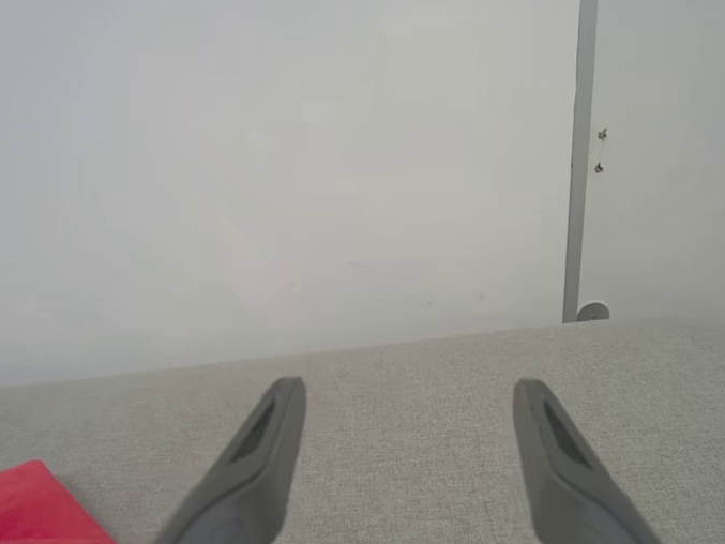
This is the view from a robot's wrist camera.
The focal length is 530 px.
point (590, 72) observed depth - 58.2 cm
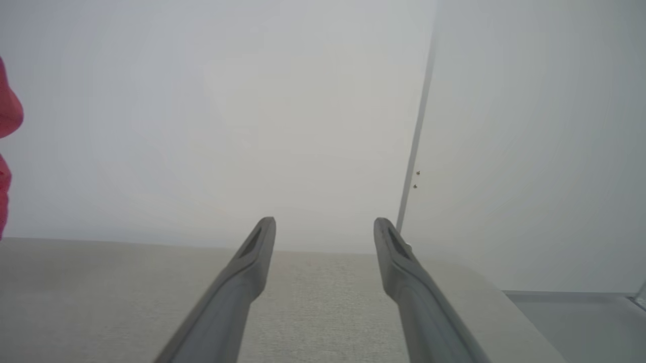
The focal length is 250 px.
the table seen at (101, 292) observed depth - 33.4 cm
